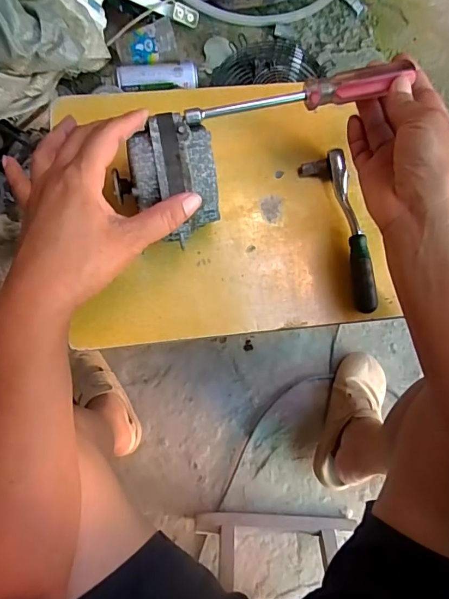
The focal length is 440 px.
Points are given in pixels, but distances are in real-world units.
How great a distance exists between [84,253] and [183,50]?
30.43 inches

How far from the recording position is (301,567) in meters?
0.79

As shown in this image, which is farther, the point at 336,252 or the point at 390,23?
the point at 390,23

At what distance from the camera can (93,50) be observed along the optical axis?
0.74 m

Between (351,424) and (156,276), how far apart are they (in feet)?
1.63

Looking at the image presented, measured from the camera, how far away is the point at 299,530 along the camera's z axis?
757 millimetres

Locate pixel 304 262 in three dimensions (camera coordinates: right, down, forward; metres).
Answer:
(0.075, -0.034, 0.408)

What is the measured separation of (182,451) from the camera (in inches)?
31.34

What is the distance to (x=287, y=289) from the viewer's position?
1.317ft

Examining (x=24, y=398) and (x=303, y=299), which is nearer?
(x=24, y=398)

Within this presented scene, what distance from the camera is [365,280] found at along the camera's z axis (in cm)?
38.9

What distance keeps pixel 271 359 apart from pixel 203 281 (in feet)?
1.53

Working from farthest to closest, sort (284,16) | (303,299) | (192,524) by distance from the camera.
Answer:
1. (284,16)
2. (192,524)
3. (303,299)

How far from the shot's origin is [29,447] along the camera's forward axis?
26.9 centimetres

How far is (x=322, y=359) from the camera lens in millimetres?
844

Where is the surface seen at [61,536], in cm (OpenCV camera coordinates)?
(-10.8, 15.7, 28.8)

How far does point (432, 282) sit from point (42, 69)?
63.8 cm

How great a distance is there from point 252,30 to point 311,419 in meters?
0.79

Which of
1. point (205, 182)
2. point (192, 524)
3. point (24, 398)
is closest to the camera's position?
point (24, 398)

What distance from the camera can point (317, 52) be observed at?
2.995ft

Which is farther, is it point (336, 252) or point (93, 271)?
point (336, 252)

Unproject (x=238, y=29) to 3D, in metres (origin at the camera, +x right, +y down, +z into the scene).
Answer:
(0.029, -0.560, 0.906)

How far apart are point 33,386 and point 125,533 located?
0.630 ft
